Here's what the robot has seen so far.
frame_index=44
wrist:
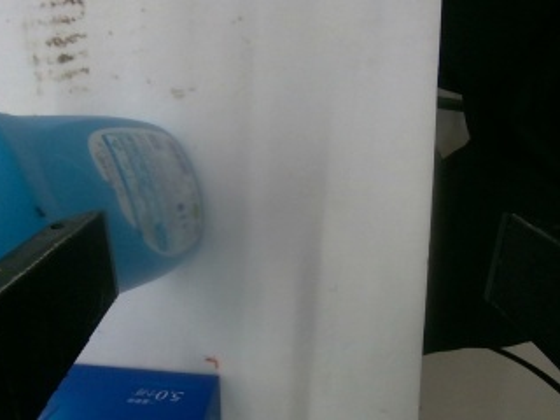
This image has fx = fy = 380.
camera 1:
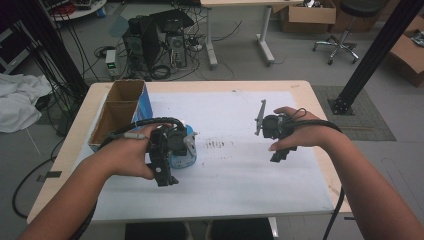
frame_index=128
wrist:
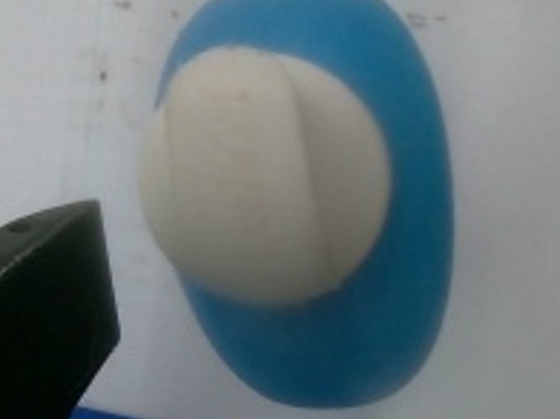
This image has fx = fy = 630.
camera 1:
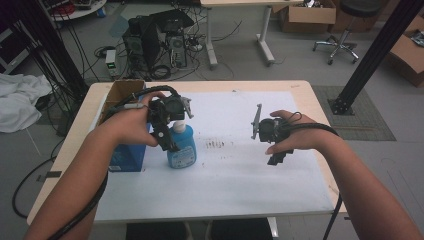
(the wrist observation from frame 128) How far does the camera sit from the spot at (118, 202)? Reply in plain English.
Measured from the camera, the spot at (118, 202) is 28.7 centimeters away.
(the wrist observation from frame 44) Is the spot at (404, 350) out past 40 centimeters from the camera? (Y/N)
N.
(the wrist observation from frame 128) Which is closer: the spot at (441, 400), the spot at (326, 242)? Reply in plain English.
Checking the spot at (441, 400) against the spot at (326, 242), the one with less depth is the spot at (326, 242).
